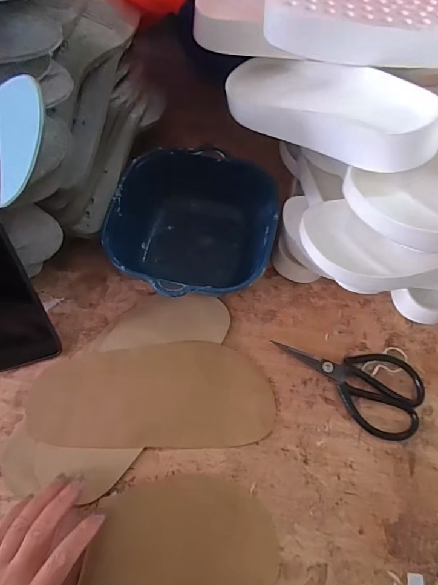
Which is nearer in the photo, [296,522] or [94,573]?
[94,573]

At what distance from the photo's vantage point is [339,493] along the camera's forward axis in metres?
0.389

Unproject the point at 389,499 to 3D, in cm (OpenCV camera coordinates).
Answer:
(17.2, 20.9, 38.8)

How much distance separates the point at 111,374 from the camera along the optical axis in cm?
42.2

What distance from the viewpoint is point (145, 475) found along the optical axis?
0.387 metres

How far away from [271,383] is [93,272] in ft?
0.847

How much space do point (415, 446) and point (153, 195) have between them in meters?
0.436

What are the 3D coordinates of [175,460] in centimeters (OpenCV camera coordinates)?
(-4.5, 17.3, 39.8)

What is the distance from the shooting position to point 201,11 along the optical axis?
398 millimetres

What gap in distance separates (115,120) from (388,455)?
0.472 meters

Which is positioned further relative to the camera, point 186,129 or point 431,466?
point 186,129

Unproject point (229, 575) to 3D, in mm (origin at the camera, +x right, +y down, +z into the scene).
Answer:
(10, 262, 356)

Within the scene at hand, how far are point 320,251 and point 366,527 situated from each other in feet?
0.899

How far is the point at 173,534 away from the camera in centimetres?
36.8

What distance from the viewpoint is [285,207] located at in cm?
46.0

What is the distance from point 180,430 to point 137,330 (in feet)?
0.400

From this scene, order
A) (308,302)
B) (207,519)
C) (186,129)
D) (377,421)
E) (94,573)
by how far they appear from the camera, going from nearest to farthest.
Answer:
(94,573) → (207,519) → (377,421) → (308,302) → (186,129)

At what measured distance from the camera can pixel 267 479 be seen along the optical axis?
0.392m

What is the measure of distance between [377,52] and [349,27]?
0.108 feet

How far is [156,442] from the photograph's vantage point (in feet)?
1.320

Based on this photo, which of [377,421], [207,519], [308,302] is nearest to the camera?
[207,519]

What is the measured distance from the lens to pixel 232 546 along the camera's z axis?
1.202 feet

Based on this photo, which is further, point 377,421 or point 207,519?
point 377,421
